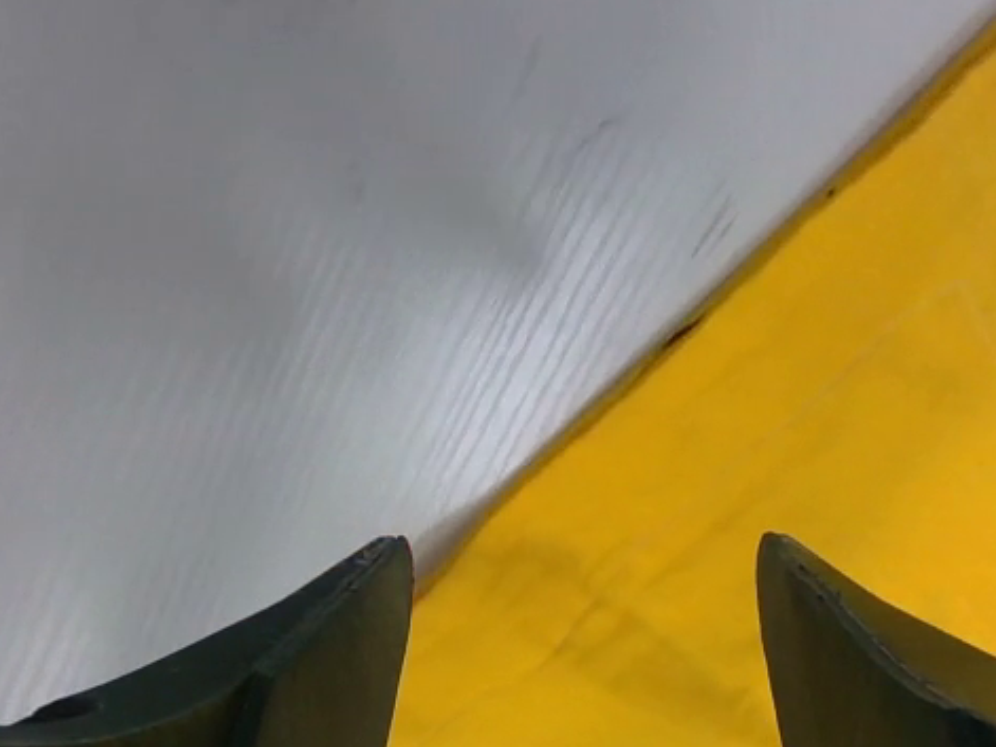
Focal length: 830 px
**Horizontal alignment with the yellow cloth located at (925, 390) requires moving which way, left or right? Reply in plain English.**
In this image, the yellow cloth located at (925, 390) sits on the gripper's right.

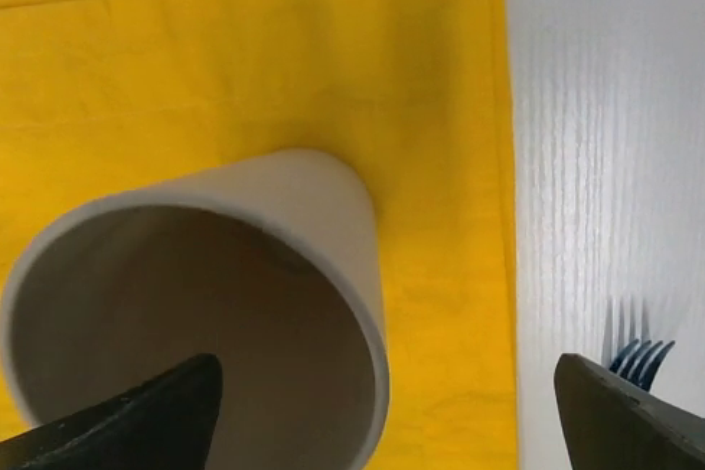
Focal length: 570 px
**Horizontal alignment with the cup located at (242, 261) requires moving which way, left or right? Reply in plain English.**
In this image, the cup located at (242, 261) sits on the gripper's left.

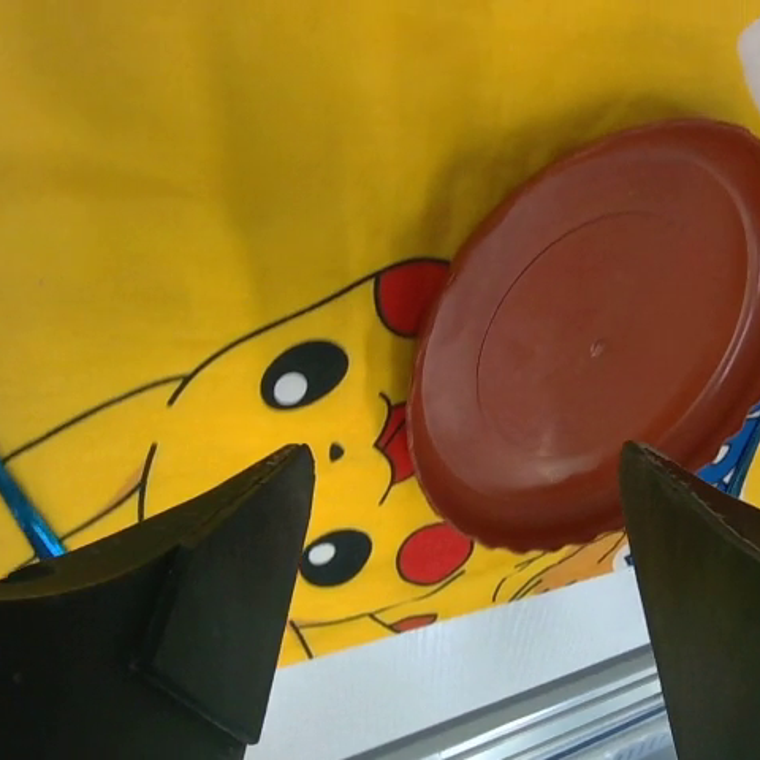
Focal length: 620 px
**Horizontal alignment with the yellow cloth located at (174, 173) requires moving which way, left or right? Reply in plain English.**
In this image, the yellow cloth located at (174, 173) sits on the gripper's left.

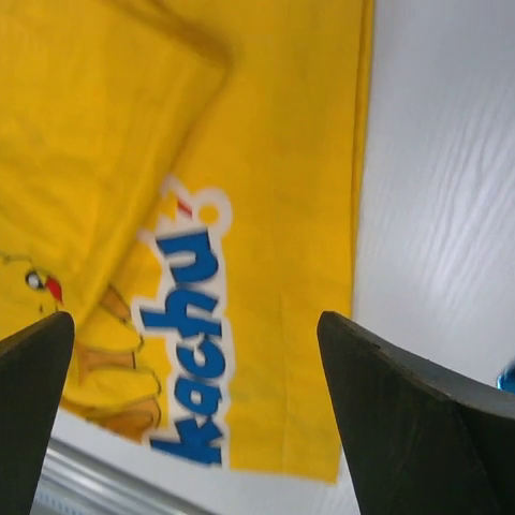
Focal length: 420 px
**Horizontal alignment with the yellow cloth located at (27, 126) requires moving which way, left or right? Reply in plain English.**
In this image, the yellow cloth located at (27, 126) sits on the gripper's left.

